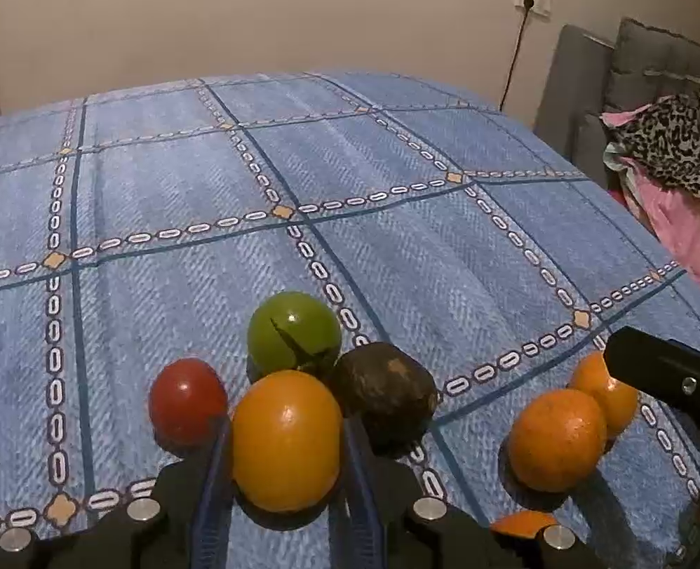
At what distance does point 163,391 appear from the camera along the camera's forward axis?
12.2cm

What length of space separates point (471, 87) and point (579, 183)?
1.085 meters

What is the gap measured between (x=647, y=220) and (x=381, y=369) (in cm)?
142.8

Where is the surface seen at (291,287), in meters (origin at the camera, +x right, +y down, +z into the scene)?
(-0.027, 0.001, 0.199)

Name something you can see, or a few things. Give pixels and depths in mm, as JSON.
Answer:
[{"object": "blue checked cloth", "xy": [162, 198], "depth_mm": 231}, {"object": "dark brown fruit", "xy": [384, 391], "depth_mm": 136}, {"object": "green fruit", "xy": [293, 332], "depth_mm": 144}, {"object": "red tomato", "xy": [188, 402], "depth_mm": 123}, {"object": "yellow-orange fruit", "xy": [286, 440], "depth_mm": 112}]

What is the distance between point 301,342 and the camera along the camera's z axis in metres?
0.144

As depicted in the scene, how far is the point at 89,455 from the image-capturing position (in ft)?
0.393

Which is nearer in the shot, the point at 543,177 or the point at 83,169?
the point at 83,169

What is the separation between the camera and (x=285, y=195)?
25.2 cm

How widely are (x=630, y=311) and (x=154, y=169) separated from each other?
0.316 metres

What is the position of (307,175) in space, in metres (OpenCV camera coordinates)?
(-0.026, -0.071, 0.273)

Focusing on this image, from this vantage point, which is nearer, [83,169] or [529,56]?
[83,169]

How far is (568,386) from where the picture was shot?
0.564 feet

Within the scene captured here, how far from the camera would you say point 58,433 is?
0.122 metres

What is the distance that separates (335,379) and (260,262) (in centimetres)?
8.7

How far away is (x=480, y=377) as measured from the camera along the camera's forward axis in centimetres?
17.9

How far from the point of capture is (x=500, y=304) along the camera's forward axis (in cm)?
21.5

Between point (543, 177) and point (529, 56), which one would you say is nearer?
point (543, 177)
